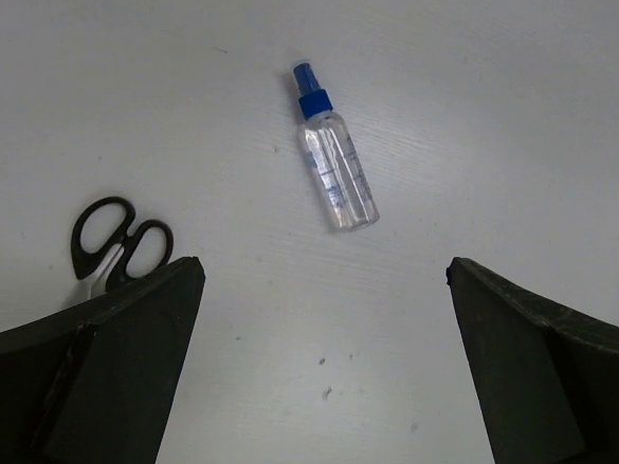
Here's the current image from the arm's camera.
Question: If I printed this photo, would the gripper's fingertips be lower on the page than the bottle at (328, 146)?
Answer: Yes.

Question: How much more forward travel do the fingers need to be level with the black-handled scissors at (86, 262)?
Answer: Approximately 7.3 cm.

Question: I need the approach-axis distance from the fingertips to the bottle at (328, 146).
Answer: 16.8 cm in the pointing direction.

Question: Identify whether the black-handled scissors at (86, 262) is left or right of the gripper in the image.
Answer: Left.

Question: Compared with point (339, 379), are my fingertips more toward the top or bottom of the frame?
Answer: The fingertips are closer to the top edge than point (339, 379).

